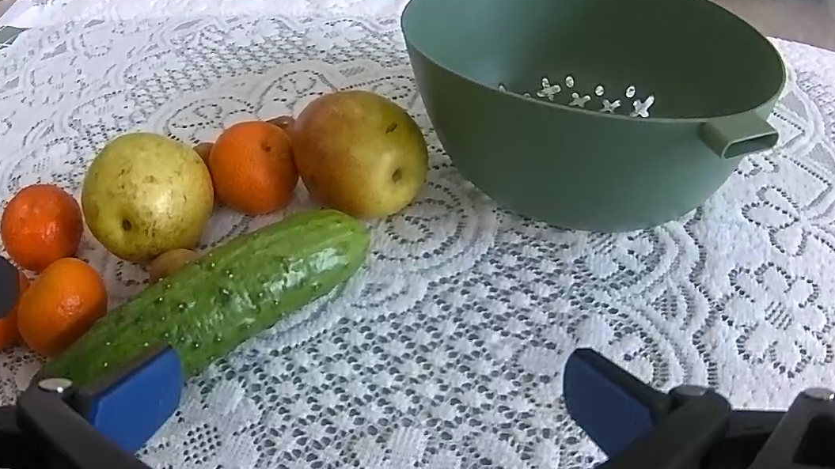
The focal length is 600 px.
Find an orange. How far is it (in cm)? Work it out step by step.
Pixel: (253, 161)
Endpoints: (242, 122), (263, 213)
Span in pixels = √((263 - 242)² + (213 - 122)²) = 93 px
True span ≈ 4.7 cm
Depth = focal length · true span / span in pixels = 600 · 4.7 / 93 = 30.3 cm
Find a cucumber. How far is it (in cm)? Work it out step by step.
Pixel: (271, 272)
Endpoints: (183, 266), (234, 348)
Span in pixels = √((234 - 183)² + (348 - 266)²) = 97 px
True span ≈ 3.7 cm
Depth = focal length · true span / span in pixels = 600 · 3.7 / 97 = 22.9 cm
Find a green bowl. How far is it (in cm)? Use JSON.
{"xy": [534, 65], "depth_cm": 37.5}
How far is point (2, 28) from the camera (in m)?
0.625
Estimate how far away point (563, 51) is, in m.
0.369
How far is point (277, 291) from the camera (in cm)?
22.9
